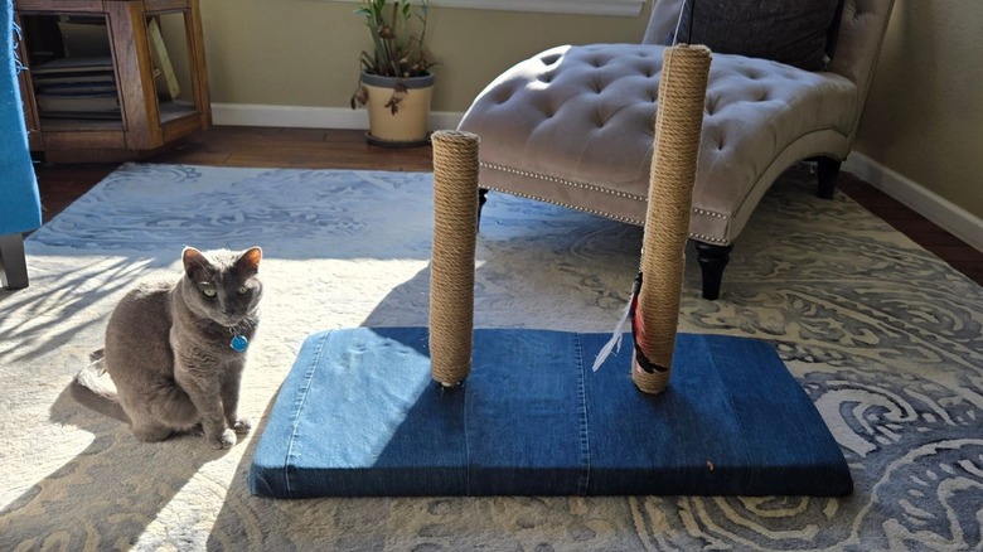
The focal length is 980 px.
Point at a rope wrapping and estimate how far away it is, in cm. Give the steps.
Pixel: (669, 211)
Edges: (649, 392), (687, 44)
Span in pixels = √((687 − 649)² + (392 − 44)²) = 350 px
True span ≈ 63.4 cm
Depth = focal length × true span ÷ span in pixels = 980 × 63.4 ÷ 350 = 177.5 cm
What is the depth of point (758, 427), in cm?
181.5
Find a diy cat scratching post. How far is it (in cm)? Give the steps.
Pixel: (546, 379)
Edges: (274, 405), (778, 359)
Span in pixels = √((778 − 274)² + (405 − 359)²) = 506 px
True span ≈ 93.0 cm
Depth = focal length × true span ÷ span in pixels = 980 × 93.0 ÷ 506 = 180.1 cm
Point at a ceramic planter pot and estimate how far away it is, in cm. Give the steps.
Pixel: (405, 110)
Edges: (393, 77), (403, 145)
Span in pixels = √((403 − 393)² + (145 − 77)²) = 69 px
True span ≈ 25.3 cm
Depth = focal length × true span ÷ span in pixels = 980 × 25.3 ÷ 69 = 359.3 cm
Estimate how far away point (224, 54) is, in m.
3.706
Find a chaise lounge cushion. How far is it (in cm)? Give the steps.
Pixel: (613, 131)
Edges: (461, 127), (851, 127)
Span in pixels = 851 − 461 = 390 px
True span ≈ 99.0 cm
Depth = focal length × true span ÷ span in pixels = 980 × 99.0 ÷ 390 = 248.8 cm
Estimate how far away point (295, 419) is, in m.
1.784
